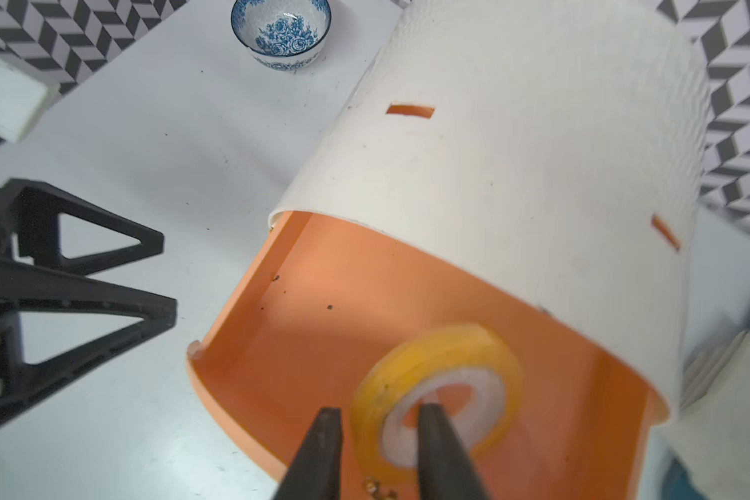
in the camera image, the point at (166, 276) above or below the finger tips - Above
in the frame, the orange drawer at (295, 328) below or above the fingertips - Above
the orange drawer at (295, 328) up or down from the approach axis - Down
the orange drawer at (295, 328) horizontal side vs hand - Left
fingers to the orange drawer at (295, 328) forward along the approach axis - 75 mm
